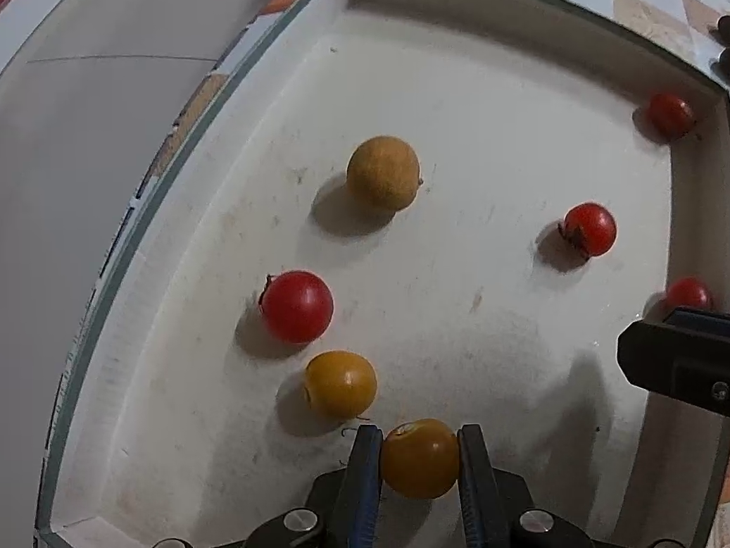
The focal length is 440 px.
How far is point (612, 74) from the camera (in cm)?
18.9
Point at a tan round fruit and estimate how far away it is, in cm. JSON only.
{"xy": [383, 173], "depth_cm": 13.5}
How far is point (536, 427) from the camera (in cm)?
14.6
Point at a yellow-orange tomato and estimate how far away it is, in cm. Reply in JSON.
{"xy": [420, 458], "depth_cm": 10.9}
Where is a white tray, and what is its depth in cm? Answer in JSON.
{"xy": [487, 8], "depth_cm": 17.9}
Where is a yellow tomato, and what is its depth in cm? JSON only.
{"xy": [341, 384], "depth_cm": 12.6}
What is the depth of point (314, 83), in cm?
17.3
